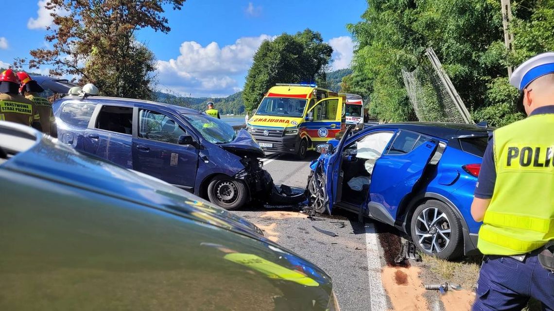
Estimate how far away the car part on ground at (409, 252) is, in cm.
423.0
